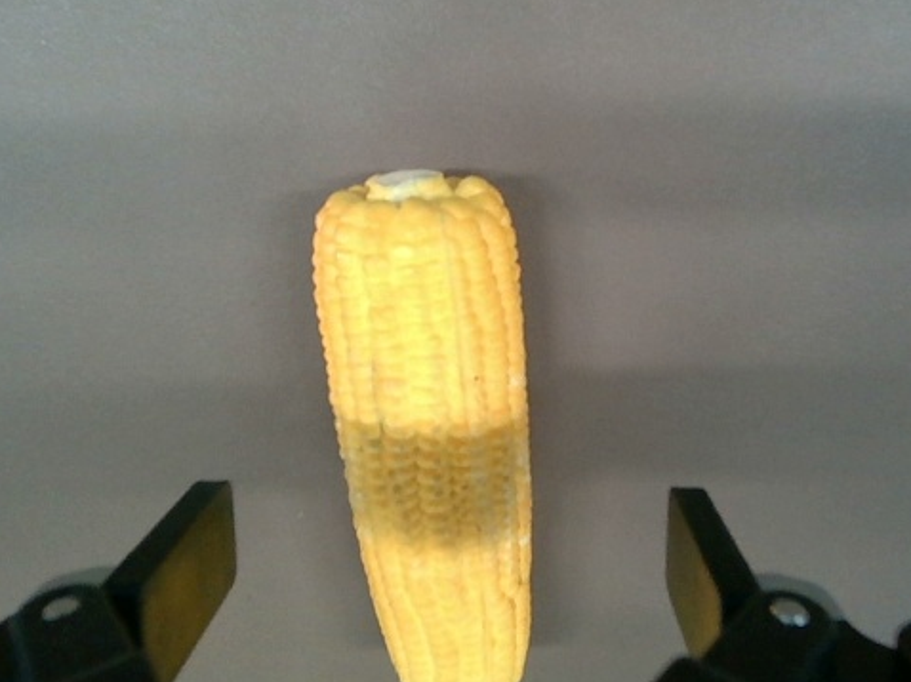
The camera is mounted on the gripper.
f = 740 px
(1) In camera terms, does the TCP go up or down to point at the corn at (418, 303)?
[A] down
[B] up
Solution: [B]
(2) How much do the fingers need to go left or right to get in line with the corn? Report lengths in m.
Solution: 0.009 m left
